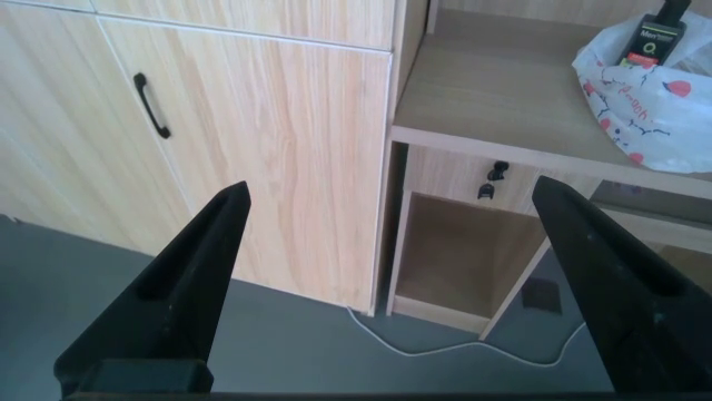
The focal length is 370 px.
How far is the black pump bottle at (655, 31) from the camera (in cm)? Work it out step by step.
Physical span ≈ 6.2 cm
Edge pixels: (639, 22), (676, 43)
Span in pixels = √((676 − 639)² + (43 − 22)²) = 43 px
Depth = focal length × physical span ÷ span in pixels = 370 × 6.2 ÷ 43 = 53.3 cm
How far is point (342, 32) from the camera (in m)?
0.457
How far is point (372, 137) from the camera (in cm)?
56.7
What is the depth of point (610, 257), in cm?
9.0
